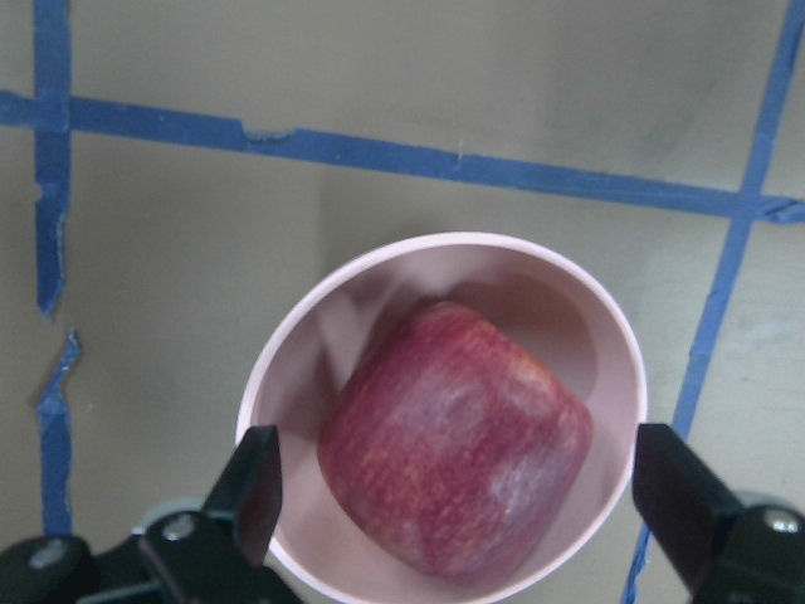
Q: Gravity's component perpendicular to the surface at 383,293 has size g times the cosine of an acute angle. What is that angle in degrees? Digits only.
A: 18
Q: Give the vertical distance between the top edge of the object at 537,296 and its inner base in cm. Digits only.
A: 5.3
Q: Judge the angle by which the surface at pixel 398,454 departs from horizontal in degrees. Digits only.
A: 22
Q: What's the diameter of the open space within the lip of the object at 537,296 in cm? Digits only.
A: 11.2
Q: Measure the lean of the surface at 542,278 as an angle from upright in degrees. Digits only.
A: 16
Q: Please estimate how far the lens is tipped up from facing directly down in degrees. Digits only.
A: 19
